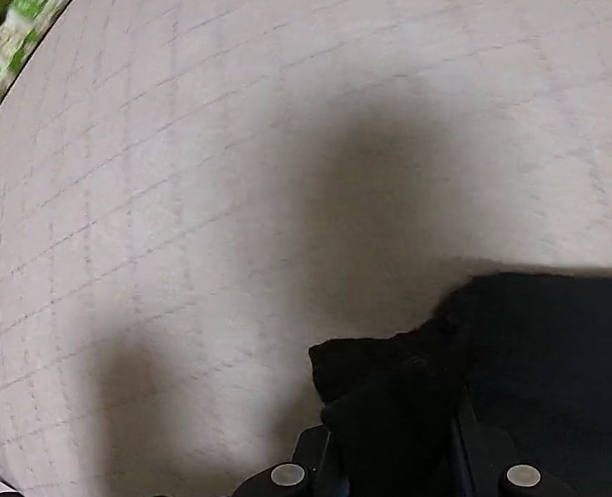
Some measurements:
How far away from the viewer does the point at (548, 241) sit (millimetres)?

212 millimetres.

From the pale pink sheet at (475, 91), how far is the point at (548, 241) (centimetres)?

Approximately 10.5 centimetres.

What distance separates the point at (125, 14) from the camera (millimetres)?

About 372 millimetres from the camera.

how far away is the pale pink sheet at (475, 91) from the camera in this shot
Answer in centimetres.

About 24.4 centimetres.

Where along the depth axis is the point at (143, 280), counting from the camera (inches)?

Close to 11.2 inches.

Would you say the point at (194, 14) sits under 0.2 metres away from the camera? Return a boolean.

false

